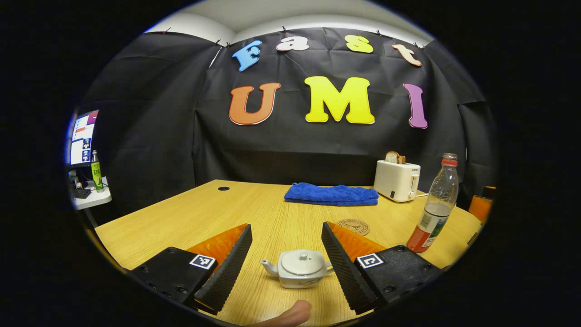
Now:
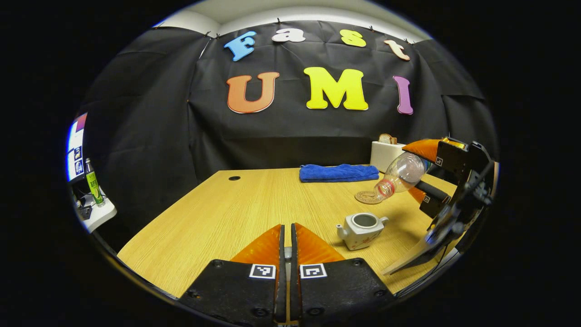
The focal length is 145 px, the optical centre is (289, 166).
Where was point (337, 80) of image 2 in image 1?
[339, 90]
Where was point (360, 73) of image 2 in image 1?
[366, 82]
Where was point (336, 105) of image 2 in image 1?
[337, 118]
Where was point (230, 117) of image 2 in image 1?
[230, 128]
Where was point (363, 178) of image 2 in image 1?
[357, 203]
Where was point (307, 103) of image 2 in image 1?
[306, 116]
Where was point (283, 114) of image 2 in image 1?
[281, 127]
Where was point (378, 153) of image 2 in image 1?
[382, 174]
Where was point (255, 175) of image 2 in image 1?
[244, 188]
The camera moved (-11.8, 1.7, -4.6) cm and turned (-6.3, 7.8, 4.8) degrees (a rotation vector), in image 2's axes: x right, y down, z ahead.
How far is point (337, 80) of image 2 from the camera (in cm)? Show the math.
In image 1: (339, 90)
Lens distortion: too large to triangulate
Depth by eye ≈ 60.3 cm
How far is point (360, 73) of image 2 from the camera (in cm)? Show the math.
In image 1: (366, 82)
Lens distortion: too large to triangulate
Depth by eye ≈ 56.9 cm
